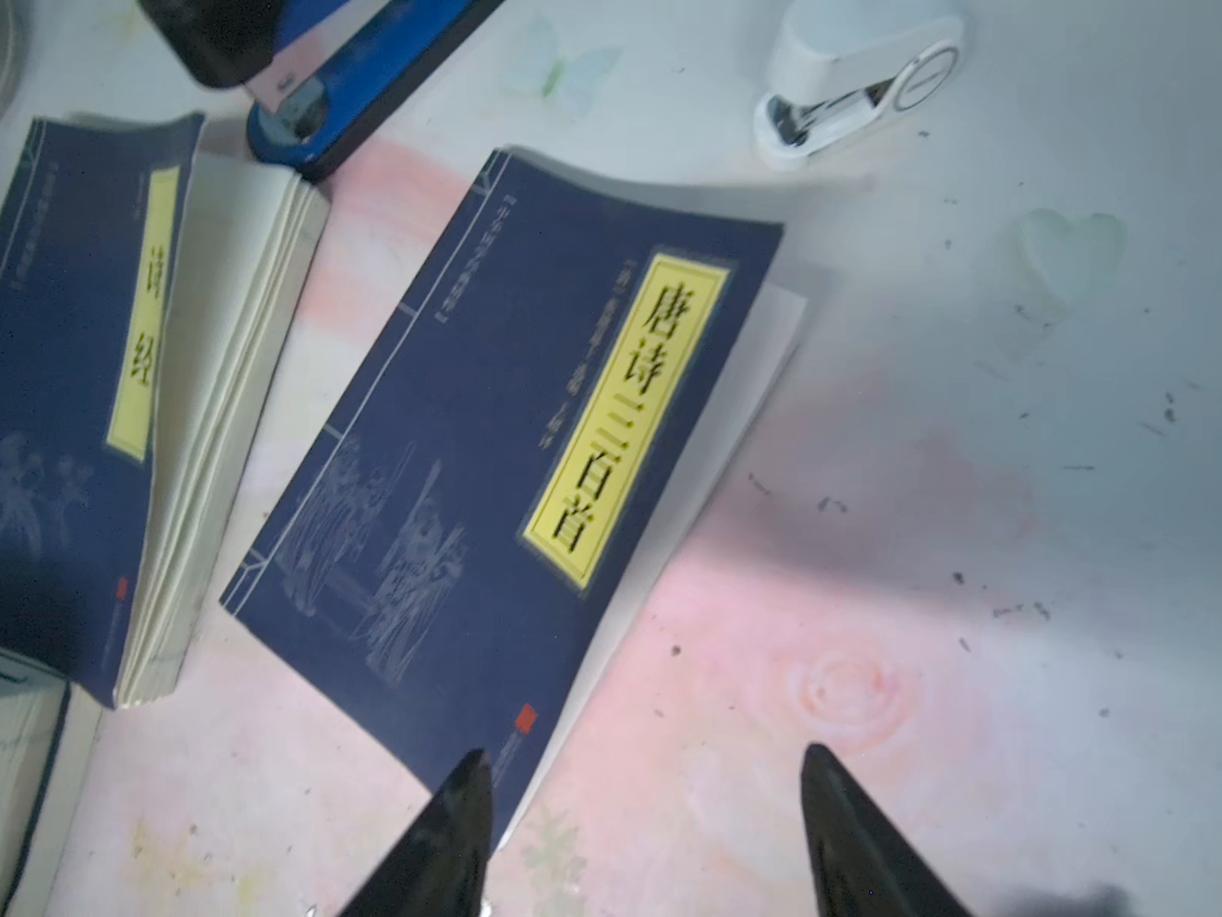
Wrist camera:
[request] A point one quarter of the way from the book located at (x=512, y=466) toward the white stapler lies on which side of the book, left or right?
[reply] Right
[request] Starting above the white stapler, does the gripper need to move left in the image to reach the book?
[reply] Yes
